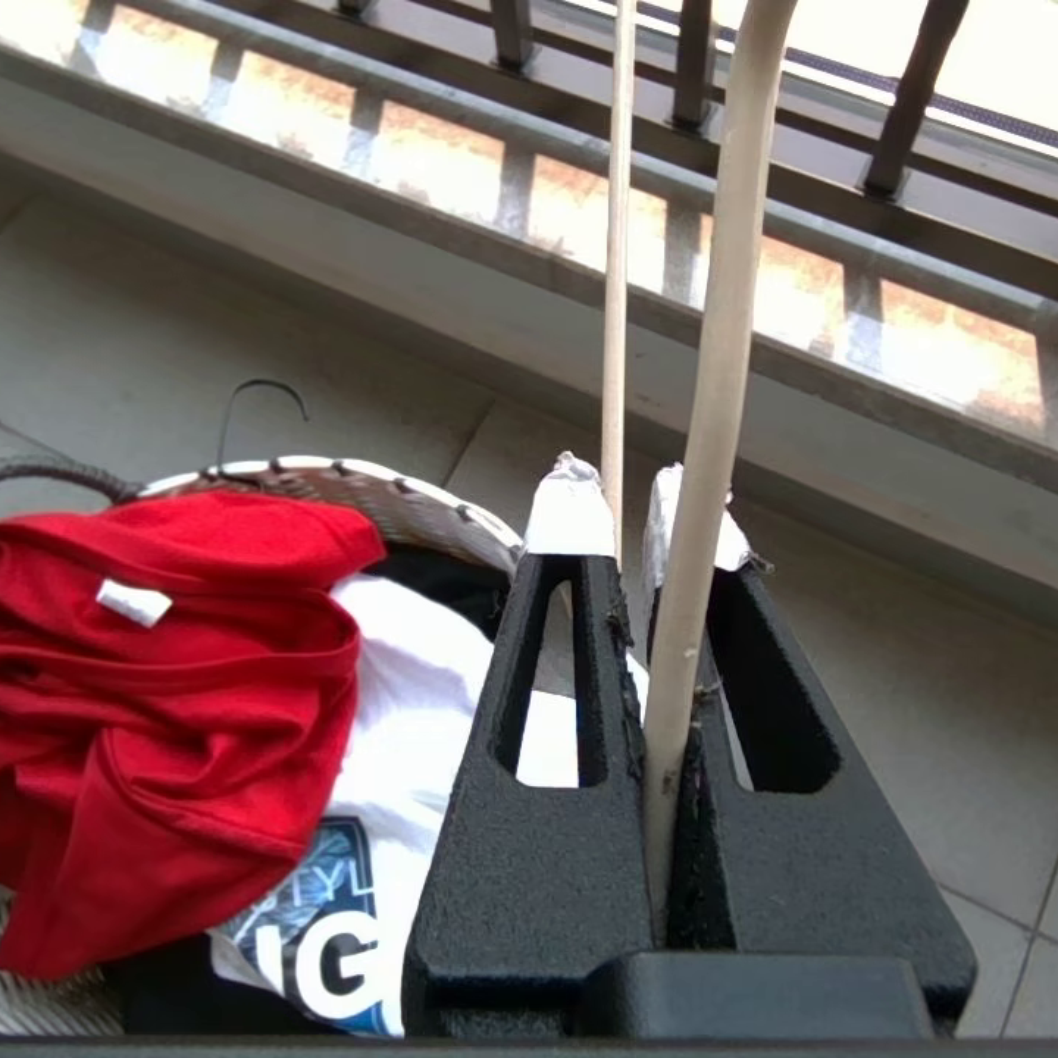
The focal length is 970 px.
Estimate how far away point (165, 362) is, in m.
0.95
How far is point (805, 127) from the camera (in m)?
0.58
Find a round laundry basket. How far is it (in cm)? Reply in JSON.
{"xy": [16, 1004], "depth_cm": 46.5}
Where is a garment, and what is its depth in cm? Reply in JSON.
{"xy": [94, 751], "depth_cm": 42.5}
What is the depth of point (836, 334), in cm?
59.0
